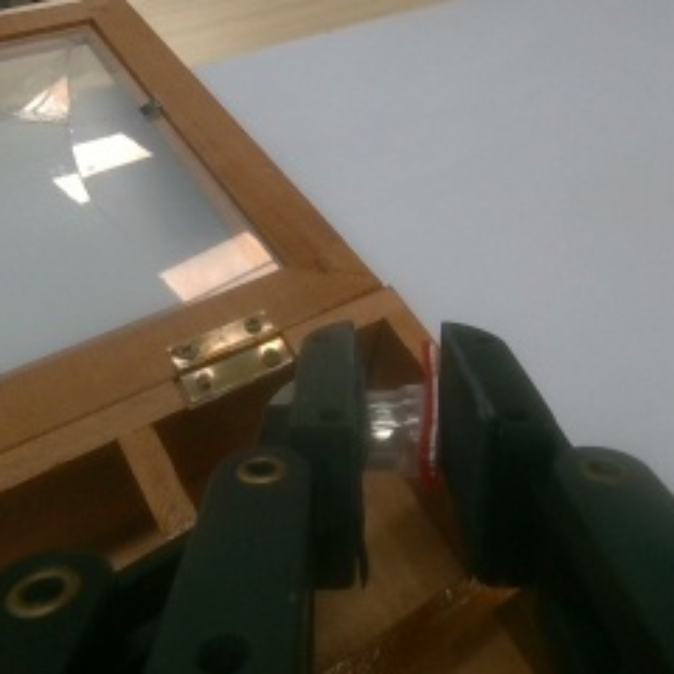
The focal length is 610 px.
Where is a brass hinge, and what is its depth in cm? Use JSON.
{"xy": [237, 352], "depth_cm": 13.5}
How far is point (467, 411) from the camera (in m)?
0.085
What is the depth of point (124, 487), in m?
0.135
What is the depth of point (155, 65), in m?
0.214
